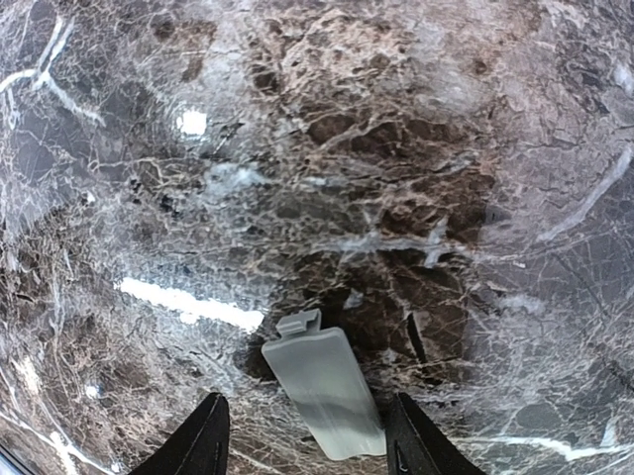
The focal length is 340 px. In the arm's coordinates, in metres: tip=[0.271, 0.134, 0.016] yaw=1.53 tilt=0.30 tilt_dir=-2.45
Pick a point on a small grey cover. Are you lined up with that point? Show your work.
Small grey cover: at (313, 363)
Going straight down, the gripper lands at: (309, 409)
Offset right in the picture ≈ 0.002 m
Offset up in the picture ≈ 0.018 m
Picture right, in the arm's axes = (cos(yaw), sin(yaw)) = (cos(1.53), sin(1.53)) = (0.041, 0.999)
Picture up, in the arm's axes = (-sin(yaw), cos(yaw)) = (-0.999, 0.041)
Move = offset right * picture right + offset up * picture up = 0.002 * (0.041, 0.999) + 0.018 * (-0.999, 0.041) = (-0.018, 0.003) m
New position = tip + move = (0.271, 0.134) + (-0.018, 0.003) = (0.253, 0.137) m
Length of the move = sqrt((-0.018)^2 + 0.003^2) = 0.018 m
Lined up (within 0.02 m)? 0.018 < 0.02, so yes
